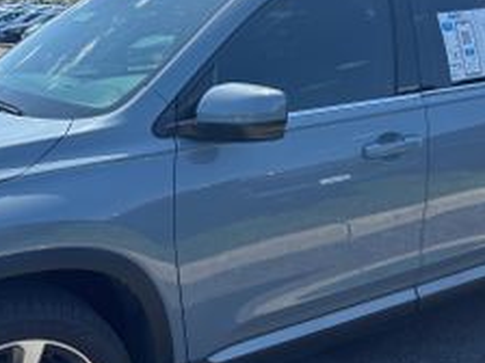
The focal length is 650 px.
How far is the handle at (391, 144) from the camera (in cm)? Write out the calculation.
Opposite edges: (361, 149), (422, 142)
Actual size ≈ 20.4 cm
Size in pixels = √((422 - 361)² + (149 - 142)²) = 61 px
Distance from the camera = focal length × actual size / size in pixels = 650 × 20.4 / 61 = 217.4 cm
